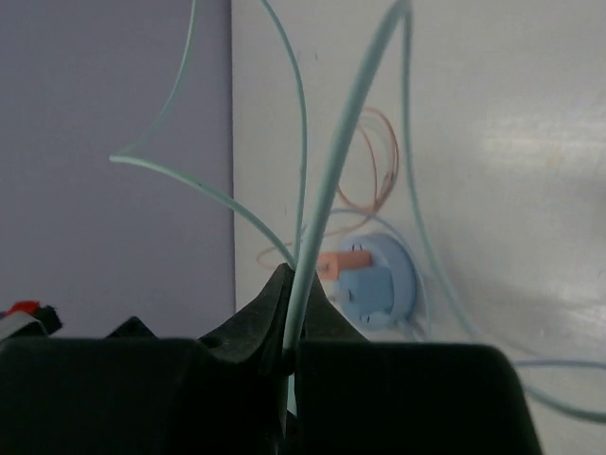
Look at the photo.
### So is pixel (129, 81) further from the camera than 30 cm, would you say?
yes

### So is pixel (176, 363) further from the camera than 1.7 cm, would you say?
yes

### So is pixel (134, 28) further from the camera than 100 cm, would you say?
no

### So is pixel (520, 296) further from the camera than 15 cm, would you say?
yes

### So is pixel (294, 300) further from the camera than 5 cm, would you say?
yes

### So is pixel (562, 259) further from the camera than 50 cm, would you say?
no

